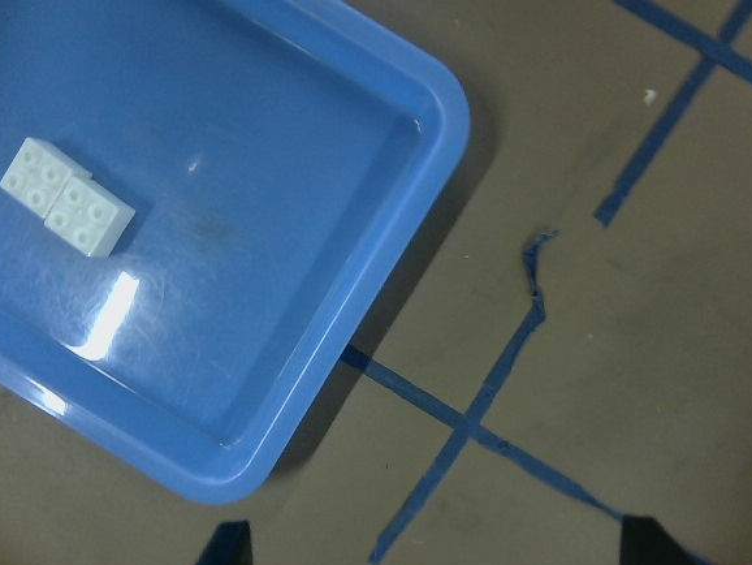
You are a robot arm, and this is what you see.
What planar nudge makes the fingers point straight at the block near column 39, row 172 in centimeters? -> Shift it 20.2 cm left and 11.5 cm up.
Measured only along the gripper's pointing direction, how far away from the fingertips is the block near column 39, row 172 in centimeters? -> Approx. 18.2 cm.
